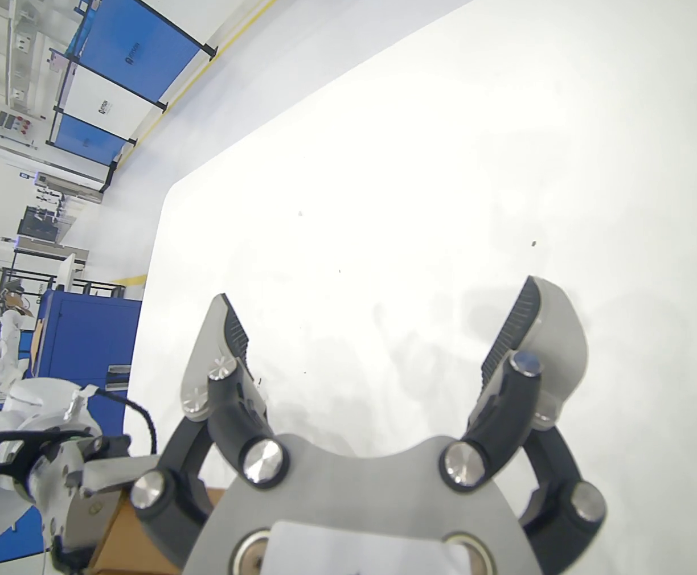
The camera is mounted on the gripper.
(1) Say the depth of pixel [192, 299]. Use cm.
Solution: That's 48.2 cm.
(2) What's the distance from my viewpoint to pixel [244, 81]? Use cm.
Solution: The depth is 242.3 cm.
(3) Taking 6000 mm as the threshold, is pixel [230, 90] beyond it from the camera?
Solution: no
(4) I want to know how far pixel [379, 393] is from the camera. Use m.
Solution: Its depth is about 0.232 m.
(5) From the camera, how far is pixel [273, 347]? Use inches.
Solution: 12.8 in.
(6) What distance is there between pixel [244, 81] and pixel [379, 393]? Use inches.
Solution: Approximately 122.5 in.
